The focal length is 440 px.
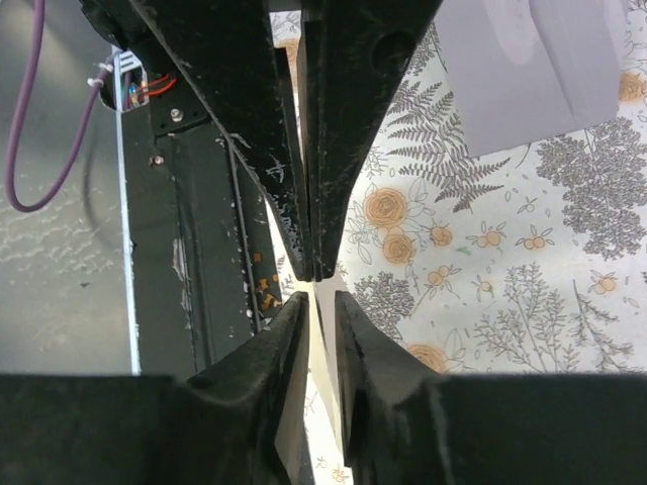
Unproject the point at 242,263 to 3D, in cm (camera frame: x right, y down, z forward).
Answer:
(-8.0, 2.0, 42.8)

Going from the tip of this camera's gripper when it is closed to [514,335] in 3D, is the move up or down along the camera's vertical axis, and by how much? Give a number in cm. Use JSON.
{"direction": "down", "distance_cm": 5.6}

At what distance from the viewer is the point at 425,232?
1.292 ft

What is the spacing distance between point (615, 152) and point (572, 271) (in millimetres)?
113

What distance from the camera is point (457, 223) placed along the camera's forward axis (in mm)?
389

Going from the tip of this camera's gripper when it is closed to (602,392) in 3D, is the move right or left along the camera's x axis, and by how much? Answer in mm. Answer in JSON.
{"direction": "right", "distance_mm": 22}

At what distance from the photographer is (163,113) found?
0.49m

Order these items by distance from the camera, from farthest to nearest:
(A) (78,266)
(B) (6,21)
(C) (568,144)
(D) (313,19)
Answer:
1. (B) (6,21)
2. (A) (78,266)
3. (C) (568,144)
4. (D) (313,19)

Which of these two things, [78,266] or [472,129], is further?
[78,266]

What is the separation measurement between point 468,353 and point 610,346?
0.11 m

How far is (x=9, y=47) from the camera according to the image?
598 millimetres

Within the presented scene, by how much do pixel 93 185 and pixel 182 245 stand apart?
14.5 cm

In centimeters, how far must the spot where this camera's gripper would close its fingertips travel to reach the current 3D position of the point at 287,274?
26.8

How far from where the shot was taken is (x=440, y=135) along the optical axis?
416 millimetres

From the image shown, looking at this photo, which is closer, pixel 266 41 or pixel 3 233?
pixel 266 41

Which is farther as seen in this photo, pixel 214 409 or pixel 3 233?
pixel 3 233

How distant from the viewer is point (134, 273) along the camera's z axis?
1.471 ft

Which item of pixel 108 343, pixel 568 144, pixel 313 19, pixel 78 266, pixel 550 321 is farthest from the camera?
pixel 78 266

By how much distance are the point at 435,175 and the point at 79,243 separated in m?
0.38

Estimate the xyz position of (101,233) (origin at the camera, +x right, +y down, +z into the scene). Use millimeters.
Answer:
(-241, -9, 473)

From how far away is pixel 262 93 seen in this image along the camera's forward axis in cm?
8.0

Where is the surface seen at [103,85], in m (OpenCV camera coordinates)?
(-0.270, -0.193, 0.535)

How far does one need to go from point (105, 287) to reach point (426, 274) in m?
0.33

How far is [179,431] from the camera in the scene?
0.115ft

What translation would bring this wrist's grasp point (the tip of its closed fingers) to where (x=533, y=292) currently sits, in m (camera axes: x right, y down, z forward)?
(0.174, 0.021, 0.210)

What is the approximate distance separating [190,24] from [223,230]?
38.3 centimetres

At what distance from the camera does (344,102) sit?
84 millimetres
